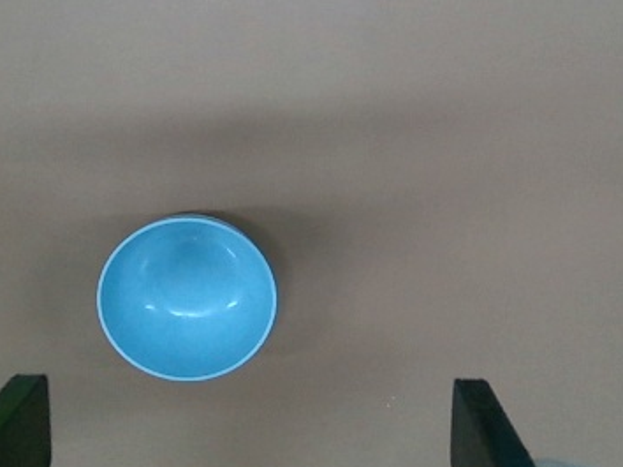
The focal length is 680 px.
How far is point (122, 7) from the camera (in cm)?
51.6
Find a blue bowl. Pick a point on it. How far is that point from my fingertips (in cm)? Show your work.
Where the fingertips would meet: pixel (254, 392), depth ≈ 16.4 cm
Blue bowl: pixel (189, 289), depth ≈ 56.1 cm
Ahead = object depth − fingertip depth = 56.1 − 16.4 = 39.7 cm
Right of the fingertips ≈ -7.9 cm
Down from the fingertips ≈ 6.5 cm
Total distance = √(ahead² + right² + down²) = √(39.7² + (-7.9)² + 6.5²) = 41.0 cm
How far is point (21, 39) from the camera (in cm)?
51.7
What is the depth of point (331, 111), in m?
0.54
